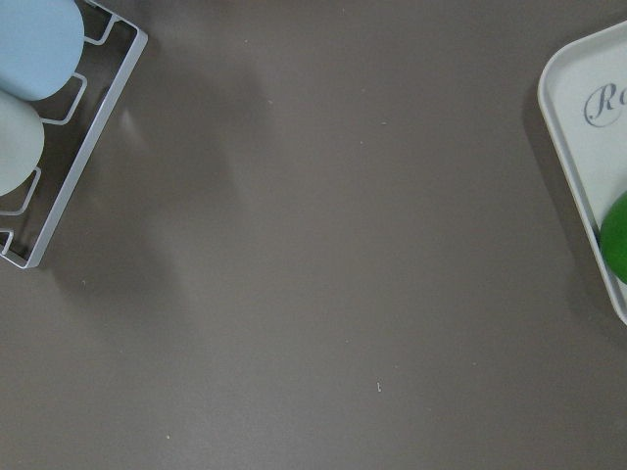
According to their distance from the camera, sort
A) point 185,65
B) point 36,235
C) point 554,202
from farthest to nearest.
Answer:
point 36,235 > point 185,65 > point 554,202

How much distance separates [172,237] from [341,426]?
208 millimetres

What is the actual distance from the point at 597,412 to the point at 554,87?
243mm

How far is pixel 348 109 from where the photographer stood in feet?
1.150

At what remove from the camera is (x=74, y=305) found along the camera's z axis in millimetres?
396

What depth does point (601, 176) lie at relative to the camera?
1.070 feet

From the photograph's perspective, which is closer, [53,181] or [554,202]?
[554,202]

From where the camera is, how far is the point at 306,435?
1.229 ft

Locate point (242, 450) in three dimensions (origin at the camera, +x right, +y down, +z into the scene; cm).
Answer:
(-6.0, 18.0, 38.4)

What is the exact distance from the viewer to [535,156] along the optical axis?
1.094ft

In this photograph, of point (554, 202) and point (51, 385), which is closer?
point (554, 202)

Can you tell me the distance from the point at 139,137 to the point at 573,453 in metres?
0.423

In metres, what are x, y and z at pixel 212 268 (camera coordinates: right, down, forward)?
(-0.084, 0.026, 0.376)

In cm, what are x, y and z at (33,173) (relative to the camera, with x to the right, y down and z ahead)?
(-24.0, -5.5, 38.9)

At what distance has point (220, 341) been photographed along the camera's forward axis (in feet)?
1.245

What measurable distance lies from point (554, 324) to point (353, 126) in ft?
0.698

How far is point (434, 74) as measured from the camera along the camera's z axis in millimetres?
340

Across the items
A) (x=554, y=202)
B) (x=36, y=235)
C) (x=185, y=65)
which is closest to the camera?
(x=554, y=202)

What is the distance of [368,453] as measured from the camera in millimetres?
368

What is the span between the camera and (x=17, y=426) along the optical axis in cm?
41.4

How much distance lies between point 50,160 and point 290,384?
277 millimetres

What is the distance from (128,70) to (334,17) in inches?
6.74

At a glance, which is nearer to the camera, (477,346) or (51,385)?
(477,346)
